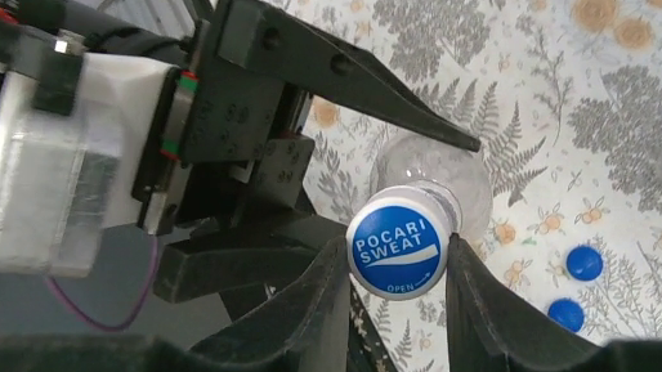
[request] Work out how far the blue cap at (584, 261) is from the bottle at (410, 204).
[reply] 333 mm
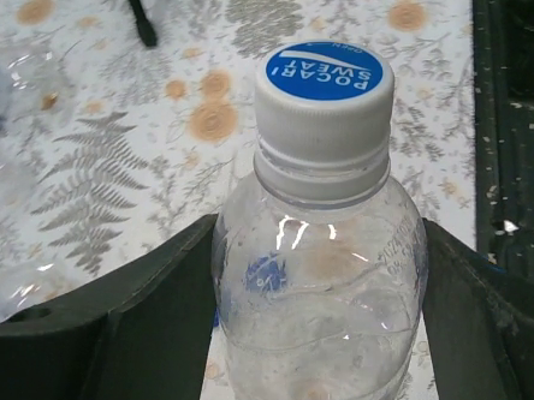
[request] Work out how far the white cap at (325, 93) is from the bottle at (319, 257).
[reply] 40 mm
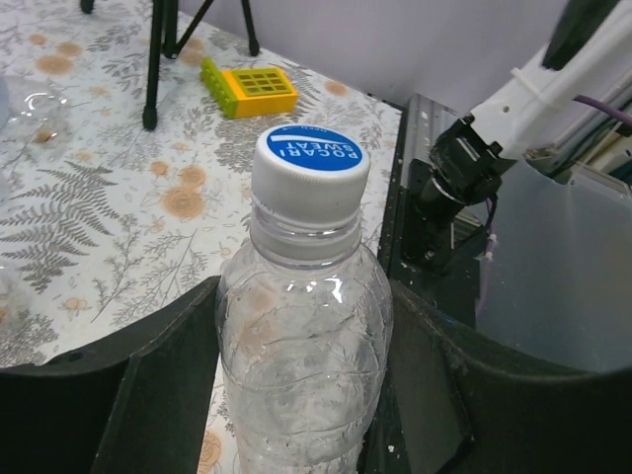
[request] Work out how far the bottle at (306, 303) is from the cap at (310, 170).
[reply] 40 mm
